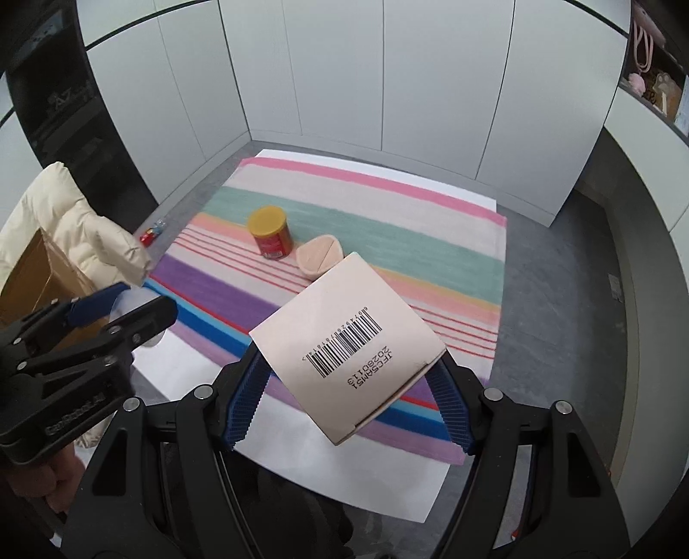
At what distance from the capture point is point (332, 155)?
4.323 ft

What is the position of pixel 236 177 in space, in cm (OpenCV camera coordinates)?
(-23.9, -20.6, 52.0)

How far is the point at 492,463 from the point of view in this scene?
0.04 meters

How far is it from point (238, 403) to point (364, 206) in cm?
40.8

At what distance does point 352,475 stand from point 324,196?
0.43 meters

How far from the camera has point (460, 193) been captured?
459 millimetres

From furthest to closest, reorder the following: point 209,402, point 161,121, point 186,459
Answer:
point 161,121 → point 209,402 → point 186,459

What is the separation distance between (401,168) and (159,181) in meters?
1.23

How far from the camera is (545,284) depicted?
33.41 inches

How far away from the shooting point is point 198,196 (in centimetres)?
122.2

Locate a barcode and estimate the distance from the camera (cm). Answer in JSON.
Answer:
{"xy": [349, 344], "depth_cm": 8.3}

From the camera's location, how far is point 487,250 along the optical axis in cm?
38.4

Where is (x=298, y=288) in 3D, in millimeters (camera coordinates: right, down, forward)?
(-66, 23, 364)

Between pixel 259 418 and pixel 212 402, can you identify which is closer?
pixel 212 402

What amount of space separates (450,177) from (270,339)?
1.24 metres

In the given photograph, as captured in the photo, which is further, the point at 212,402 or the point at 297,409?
the point at 297,409

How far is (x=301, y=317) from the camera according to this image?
0.09 meters

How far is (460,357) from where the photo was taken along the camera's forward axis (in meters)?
0.30
